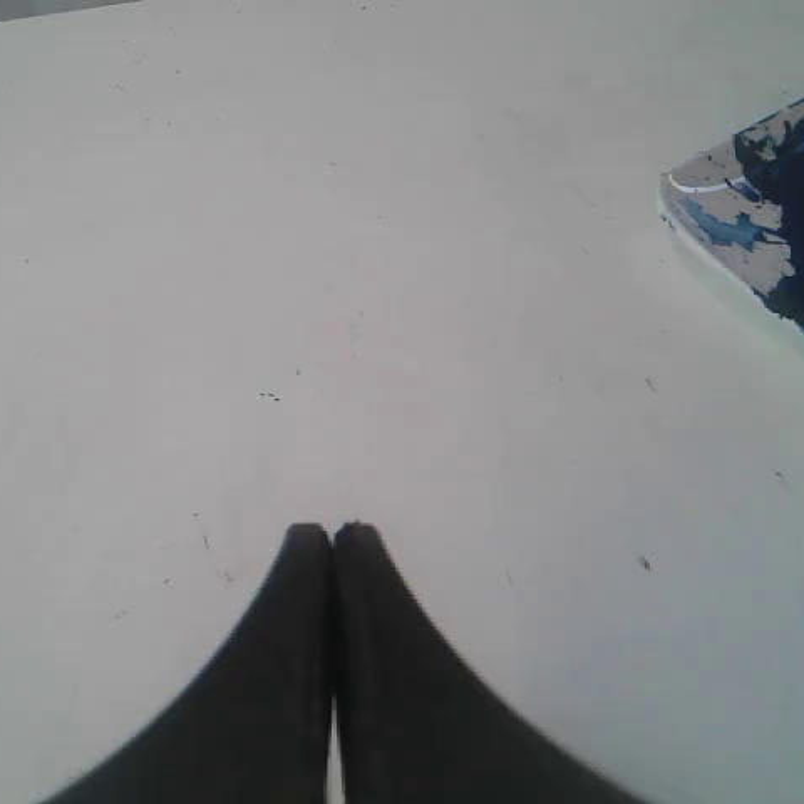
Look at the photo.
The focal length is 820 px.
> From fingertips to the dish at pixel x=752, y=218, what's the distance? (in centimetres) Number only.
29.7
